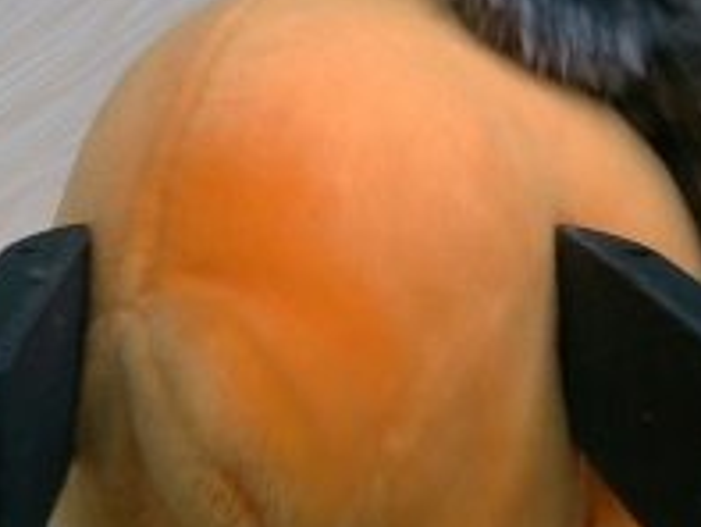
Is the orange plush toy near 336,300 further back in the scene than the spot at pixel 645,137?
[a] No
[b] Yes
[a]
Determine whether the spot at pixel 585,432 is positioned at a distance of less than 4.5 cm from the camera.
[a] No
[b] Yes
[a]
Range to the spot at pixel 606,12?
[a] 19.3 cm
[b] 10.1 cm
[b]
